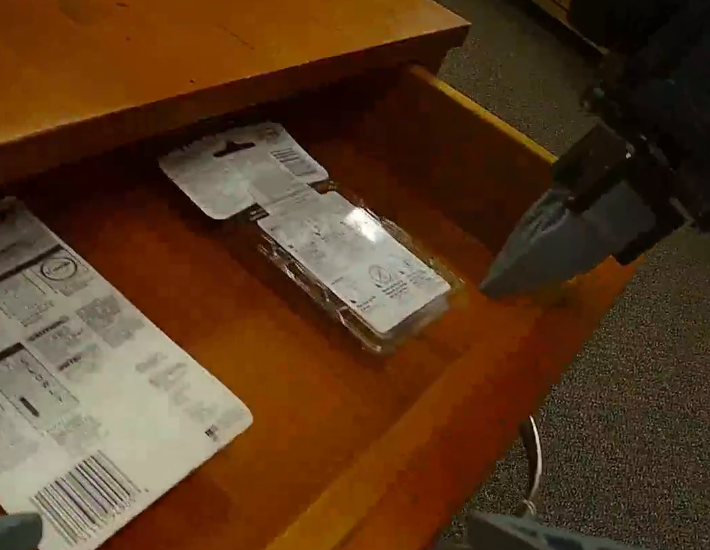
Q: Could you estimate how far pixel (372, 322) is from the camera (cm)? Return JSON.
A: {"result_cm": 33.1}
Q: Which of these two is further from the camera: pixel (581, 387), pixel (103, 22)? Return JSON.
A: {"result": "pixel (581, 387)"}
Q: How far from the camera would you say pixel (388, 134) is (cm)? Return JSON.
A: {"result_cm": 48.9}
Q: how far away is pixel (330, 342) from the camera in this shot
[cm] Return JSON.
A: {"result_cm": 35.3}
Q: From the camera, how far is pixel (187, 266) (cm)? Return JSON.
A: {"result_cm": 35.4}
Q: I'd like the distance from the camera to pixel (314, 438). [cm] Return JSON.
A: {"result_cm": 30.2}
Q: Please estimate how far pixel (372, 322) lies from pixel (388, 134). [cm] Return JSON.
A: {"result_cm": 20.2}
